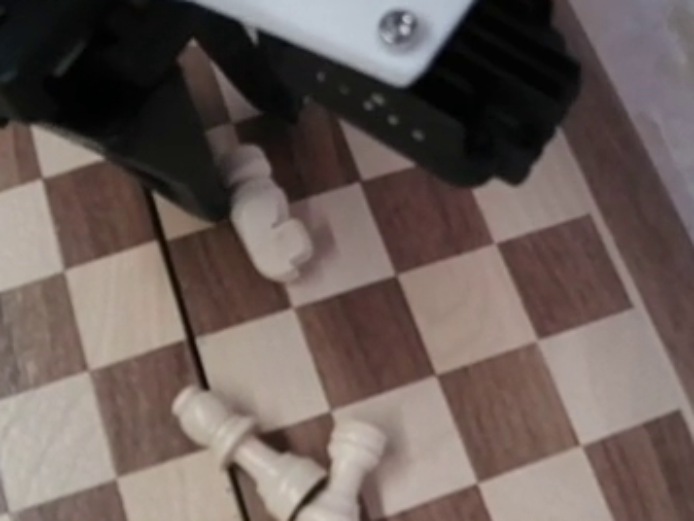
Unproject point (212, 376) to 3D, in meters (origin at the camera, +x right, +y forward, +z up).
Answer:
(-0.036, 0.261, -0.031)

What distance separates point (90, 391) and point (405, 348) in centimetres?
8.5

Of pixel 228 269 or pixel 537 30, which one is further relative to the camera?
pixel 228 269

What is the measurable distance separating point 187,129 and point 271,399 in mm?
78

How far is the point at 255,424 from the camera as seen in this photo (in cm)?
24.4

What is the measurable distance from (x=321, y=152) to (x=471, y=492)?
0.106 metres

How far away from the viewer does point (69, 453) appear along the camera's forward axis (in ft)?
0.830

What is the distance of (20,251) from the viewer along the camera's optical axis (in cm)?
27.5

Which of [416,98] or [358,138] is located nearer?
[416,98]

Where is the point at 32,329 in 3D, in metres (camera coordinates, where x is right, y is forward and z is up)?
(-0.087, 0.267, -0.019)

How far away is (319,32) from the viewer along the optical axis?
161 millimetres

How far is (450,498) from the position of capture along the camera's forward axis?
0.816 feet

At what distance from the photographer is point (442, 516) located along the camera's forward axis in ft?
0.810

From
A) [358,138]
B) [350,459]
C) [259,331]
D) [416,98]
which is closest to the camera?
[416,98]

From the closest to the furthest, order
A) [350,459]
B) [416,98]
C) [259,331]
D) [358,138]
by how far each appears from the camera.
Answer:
1. [416,98]
2. [350,459]
3. [259,331]
4. [358,138]

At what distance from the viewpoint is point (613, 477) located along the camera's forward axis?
25.1 centimetres

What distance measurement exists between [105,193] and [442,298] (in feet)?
0.331

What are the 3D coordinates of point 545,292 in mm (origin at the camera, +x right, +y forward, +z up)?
(55, 271, -9)

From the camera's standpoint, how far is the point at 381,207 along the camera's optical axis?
281 mm

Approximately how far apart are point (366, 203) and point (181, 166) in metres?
0.070

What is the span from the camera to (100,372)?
0.859ft

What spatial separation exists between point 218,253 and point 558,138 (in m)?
0.106
